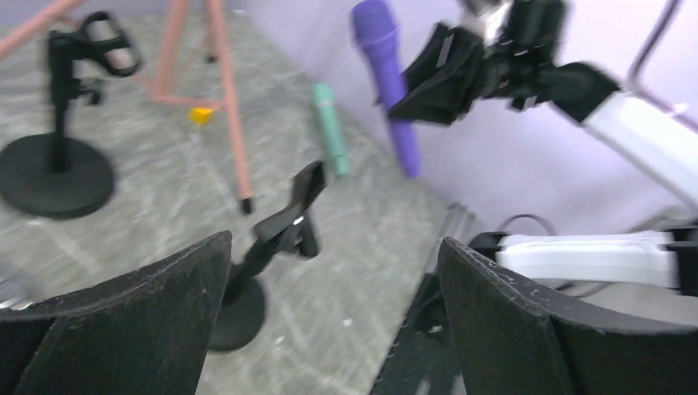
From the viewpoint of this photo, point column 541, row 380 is 0.070 metres away.
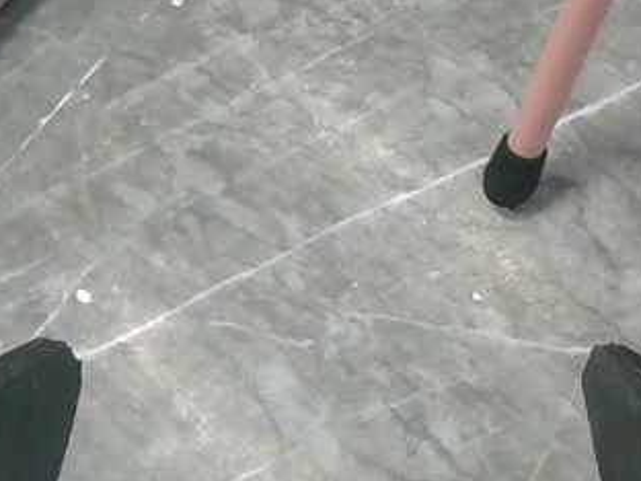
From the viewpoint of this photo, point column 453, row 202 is 0.341 metres away.
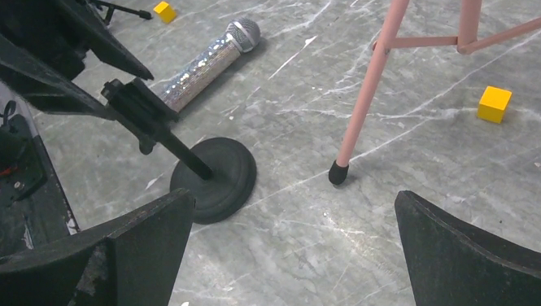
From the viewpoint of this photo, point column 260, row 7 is 0.601 metres away.
